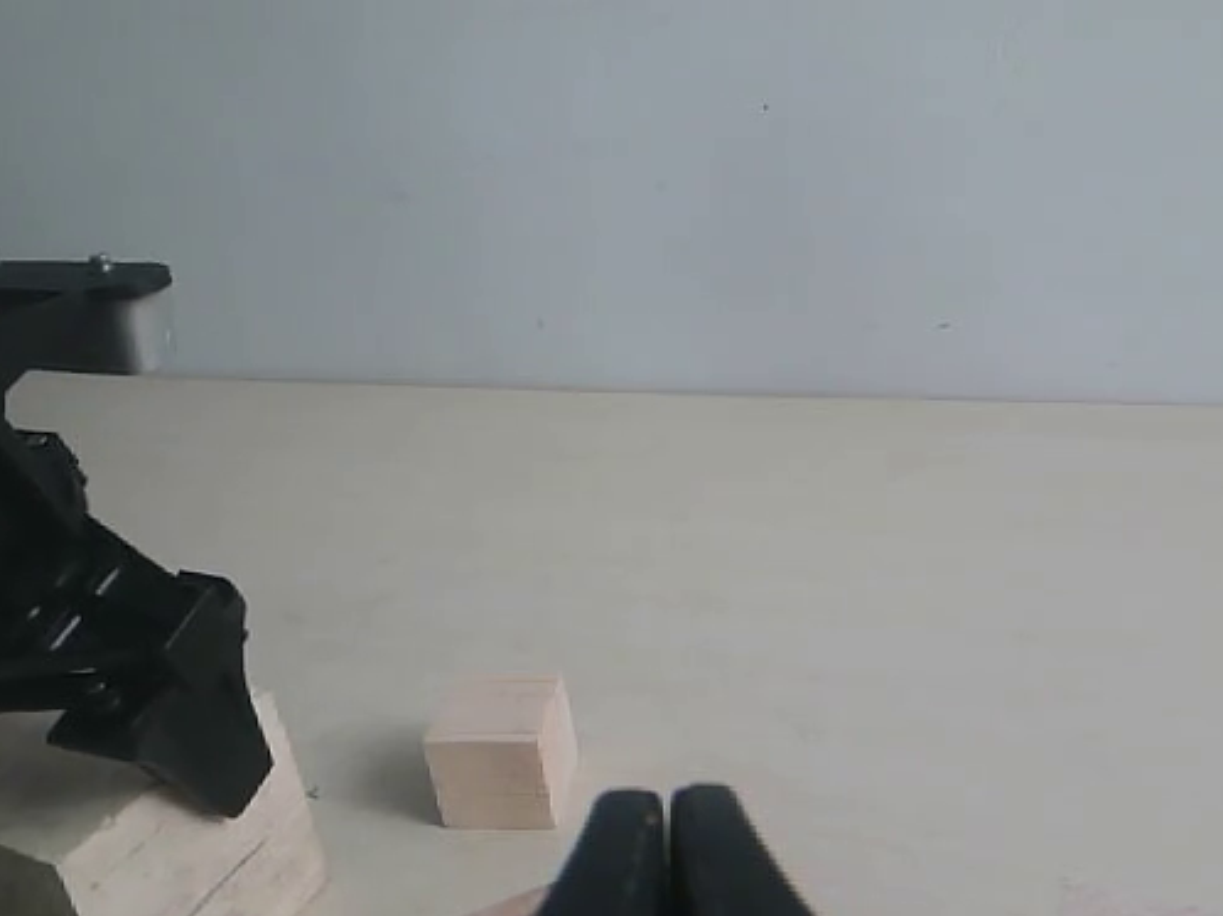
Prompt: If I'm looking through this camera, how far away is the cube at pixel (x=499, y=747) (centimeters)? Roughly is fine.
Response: About 40 cm.

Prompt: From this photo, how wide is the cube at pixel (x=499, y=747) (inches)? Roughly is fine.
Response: About 2 in.

